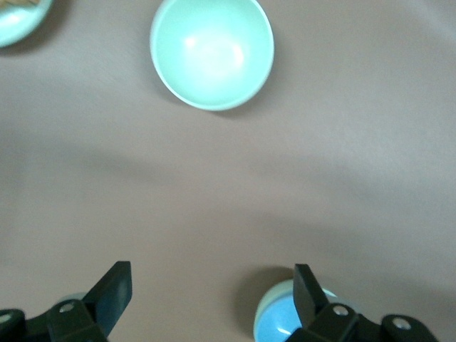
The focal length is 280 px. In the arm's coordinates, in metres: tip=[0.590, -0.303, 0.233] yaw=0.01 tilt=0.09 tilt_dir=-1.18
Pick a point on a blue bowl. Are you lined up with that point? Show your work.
Blue bowl: pixel (285, 325)
Spot straight below the gripper: (217, 190)
Offset right in the image ≈ 0.096 m
Offset up in the image ≈ -0.207 m
Image right, in the arm's axes = (cos(yaw), sin(yaw)) = (cos(0.01), sin(0.01)) = (1.000, 0.010)
Image up, in the arm's axes = (-sin(yaw), cos(yaw)) = (-0.010, 1.000)
Move = offset right * image right + offset up * image up = 0.096 * (1.000, 0.010) + (-0.207) * (-0.010, 1.000) = (0.098, -0.206) m
Goal = tip + move = (0.590, -0.303) + (0.098, -0.206) = (0.688, -0.509) m
Distance to move = sqrt(0.098^2 + (-0.206)^2) = 0.228 m
Lined up (within 0.02 m)? 0.228 >= 0.02, so no
